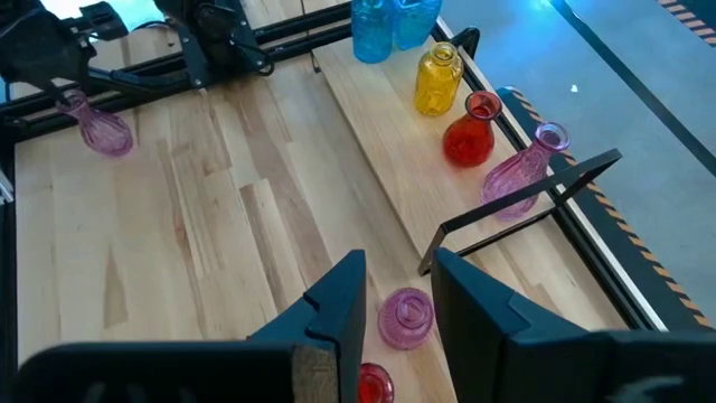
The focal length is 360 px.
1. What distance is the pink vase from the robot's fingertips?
About 271 millimetres straight-line.
